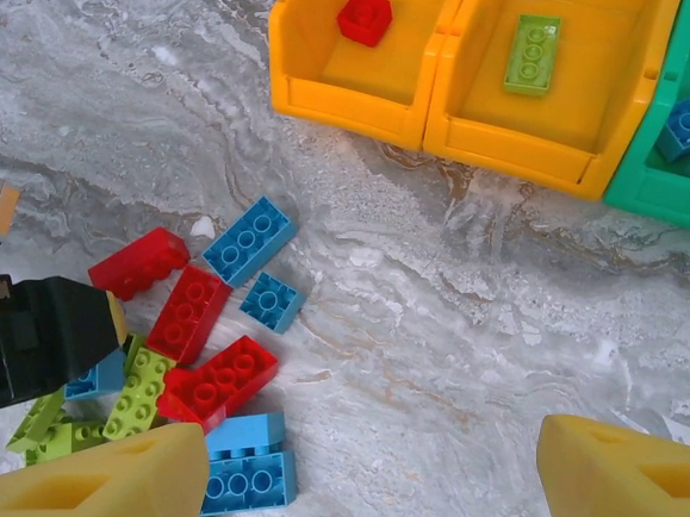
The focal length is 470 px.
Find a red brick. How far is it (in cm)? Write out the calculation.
Position in the image: (365, 16)
Endpoints: (344, 7), (386, 28)
Span in the image = √((386 − 344)² + (28 − 7)²) = 47 px
True span ≈ 3.8 cm
Depth = focal length × true span / span in the image = 470 × 3.8 / 47 = 38.0 cm
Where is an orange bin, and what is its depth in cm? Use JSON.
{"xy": [520, 147], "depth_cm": 29.5}
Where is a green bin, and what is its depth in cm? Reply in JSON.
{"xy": [675, 200], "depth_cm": 27.3}
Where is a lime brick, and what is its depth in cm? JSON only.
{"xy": [530, 54], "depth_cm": 34.6}
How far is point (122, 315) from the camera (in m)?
0.29
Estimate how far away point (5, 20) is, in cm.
46.8
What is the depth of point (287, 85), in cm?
33.6
